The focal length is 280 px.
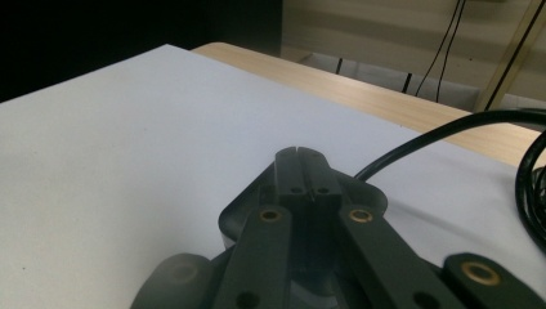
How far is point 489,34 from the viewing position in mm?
1052

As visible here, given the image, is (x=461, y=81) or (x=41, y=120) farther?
(x=461, y=81)

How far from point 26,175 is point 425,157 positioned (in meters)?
0.331

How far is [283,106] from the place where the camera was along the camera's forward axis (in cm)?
29.5

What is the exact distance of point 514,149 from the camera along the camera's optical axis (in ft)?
0.826

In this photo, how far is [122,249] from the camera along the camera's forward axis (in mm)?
176

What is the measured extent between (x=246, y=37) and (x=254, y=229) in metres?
1.135

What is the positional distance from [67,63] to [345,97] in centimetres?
66.7

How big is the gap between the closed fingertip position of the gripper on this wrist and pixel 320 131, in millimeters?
152

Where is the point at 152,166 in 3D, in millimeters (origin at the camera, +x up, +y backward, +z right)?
(-11, -235, -101)

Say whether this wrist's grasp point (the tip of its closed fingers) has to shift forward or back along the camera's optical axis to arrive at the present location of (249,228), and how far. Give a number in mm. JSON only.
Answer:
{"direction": "back", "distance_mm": 48}

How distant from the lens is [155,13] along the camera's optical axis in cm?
76.4

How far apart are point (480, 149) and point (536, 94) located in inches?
46.32

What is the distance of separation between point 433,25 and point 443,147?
3.834 ft

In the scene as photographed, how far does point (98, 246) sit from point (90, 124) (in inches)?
6.44

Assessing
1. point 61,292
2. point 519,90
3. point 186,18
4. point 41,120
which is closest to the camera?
point 61,292

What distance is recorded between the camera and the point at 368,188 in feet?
0.369

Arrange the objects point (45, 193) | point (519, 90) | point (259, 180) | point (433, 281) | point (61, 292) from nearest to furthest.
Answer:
point (433, 281) < point (259, 180) < point (61, 292) < point (45, 193) < point (519, 90)

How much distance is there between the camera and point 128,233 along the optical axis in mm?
185

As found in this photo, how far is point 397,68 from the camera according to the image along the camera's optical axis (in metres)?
1.318

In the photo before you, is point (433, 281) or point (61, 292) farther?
point (61, 292)

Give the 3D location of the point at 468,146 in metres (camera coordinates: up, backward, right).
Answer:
(0.007, -0.257, 0.181)

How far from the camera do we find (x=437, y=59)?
3.932 ft

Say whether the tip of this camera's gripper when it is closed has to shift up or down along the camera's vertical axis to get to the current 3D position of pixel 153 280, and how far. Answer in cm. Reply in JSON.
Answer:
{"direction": "down", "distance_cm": 1.7}

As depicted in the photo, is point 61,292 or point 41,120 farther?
point 41,120

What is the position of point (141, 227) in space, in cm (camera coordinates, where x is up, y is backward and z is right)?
(-4.9, -18.8, -8.9)

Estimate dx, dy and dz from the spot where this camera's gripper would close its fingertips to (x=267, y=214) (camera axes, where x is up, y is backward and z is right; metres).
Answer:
(-0.008, 0.043, -0.010)
